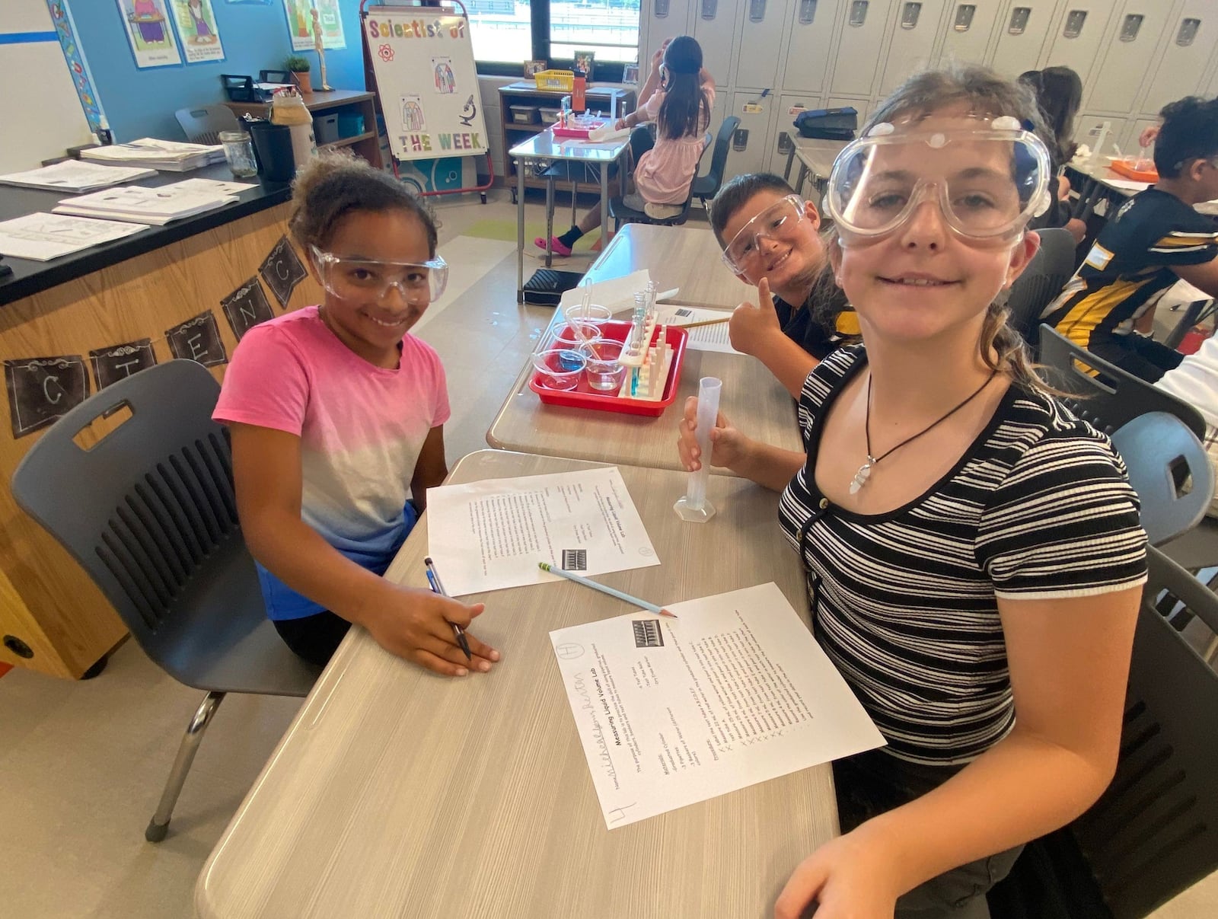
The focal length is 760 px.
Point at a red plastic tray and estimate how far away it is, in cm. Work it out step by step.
Pixel: (610, 397)
Edges: (546, 403), (683, 356)
Span in pixels = sqrt((683 - 546)^2 + (403 - 356)^2) = 145 px
Real span ≈ 22.8 cm
Depth = focal length * real span / span in pixels = 760 * 22.8 / 145 = 119.5 cm
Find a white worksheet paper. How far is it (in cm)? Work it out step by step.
Pixel: (703, 702)
Edges: (572, 709), (849, 690)
Span in pixels = sqrt((849 - 572)^2 + (709 - 690)^2) = 278 px
Real span ≈ 27.0 cm
Depth = focal length * real span / span in pixels = 760 * 27.0 / 278 = 73.8 cm
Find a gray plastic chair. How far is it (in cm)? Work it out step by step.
Pixel: (162, 540)
Edges: (107, 387), (166, 829)
Span in pixels = sqrt((166 - 107)^2 + (829 - 387)^2) = 446 px
Real span ≈ 61.7 cm
Depth = focal length * real span / span in pixels = 760 * 61.7 / 446 = 105.1 cm
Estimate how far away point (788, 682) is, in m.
0.761
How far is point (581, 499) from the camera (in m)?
0.986
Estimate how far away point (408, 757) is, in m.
0.685
